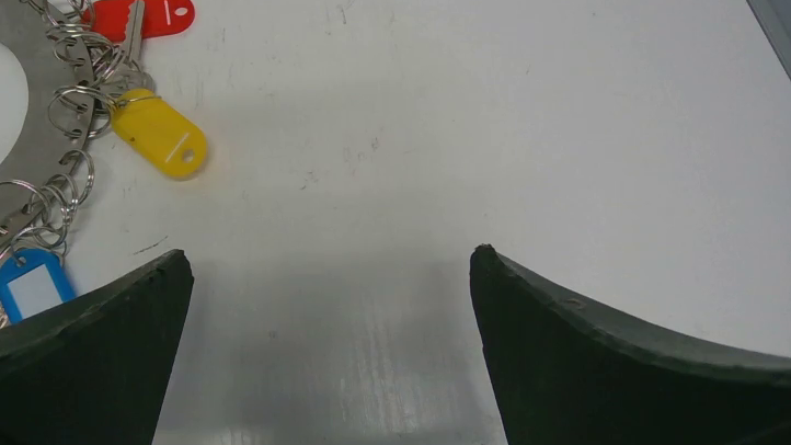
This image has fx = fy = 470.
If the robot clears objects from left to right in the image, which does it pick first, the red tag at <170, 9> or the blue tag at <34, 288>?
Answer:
the blue tag
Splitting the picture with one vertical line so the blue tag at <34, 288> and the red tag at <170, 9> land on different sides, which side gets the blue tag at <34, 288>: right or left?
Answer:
left
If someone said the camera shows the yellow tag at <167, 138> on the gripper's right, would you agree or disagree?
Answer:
disagree
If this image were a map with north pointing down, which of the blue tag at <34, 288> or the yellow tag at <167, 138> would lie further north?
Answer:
the blue tag
